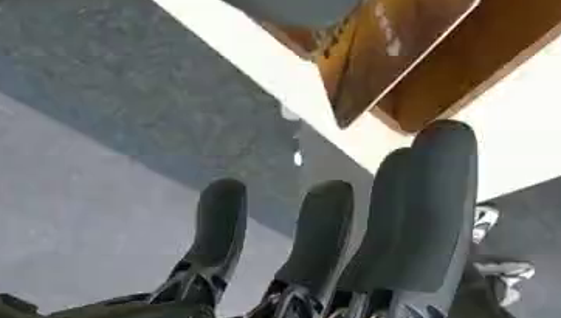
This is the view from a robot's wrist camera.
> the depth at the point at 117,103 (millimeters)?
The point at 117,103 sits about 1597 millimeters away.
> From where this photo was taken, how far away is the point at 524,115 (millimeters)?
The camera is 396 millimeters from the point at 524,115.
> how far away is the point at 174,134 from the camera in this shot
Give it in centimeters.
Close to 172.3 centimeters.
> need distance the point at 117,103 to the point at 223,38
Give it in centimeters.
Approximately 129.2 centimeters.
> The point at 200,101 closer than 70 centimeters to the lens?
no
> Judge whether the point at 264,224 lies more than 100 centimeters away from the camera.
yes
